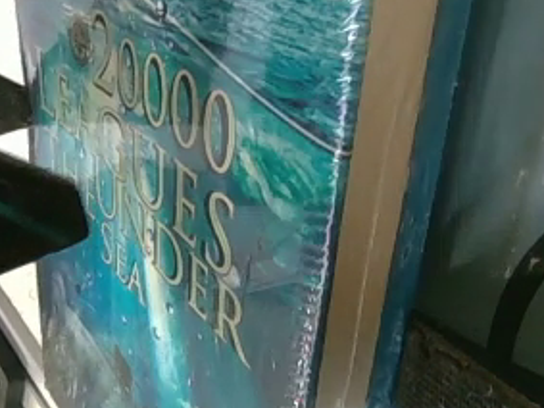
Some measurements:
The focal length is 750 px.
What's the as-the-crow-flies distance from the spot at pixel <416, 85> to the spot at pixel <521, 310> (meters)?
Roughly 0.052 meters.
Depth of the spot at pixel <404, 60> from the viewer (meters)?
Roughly 0.102 meters.
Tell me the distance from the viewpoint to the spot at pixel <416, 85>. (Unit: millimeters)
Roughly 105 millimeters.
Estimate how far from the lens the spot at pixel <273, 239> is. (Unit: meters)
Roughly 0.122 meters.
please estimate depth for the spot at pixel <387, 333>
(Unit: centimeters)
Roughly 12.4 centimeters.
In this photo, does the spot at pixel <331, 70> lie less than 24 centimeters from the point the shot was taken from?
Yes.
